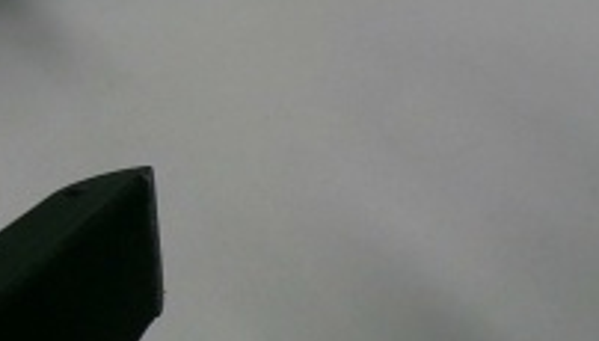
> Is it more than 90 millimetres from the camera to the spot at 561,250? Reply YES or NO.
YES
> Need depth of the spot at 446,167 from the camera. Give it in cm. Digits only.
18.9
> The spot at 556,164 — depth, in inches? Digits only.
6.9
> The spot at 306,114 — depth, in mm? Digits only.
220
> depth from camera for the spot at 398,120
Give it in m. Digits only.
0.205
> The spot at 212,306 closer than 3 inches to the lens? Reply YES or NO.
NO
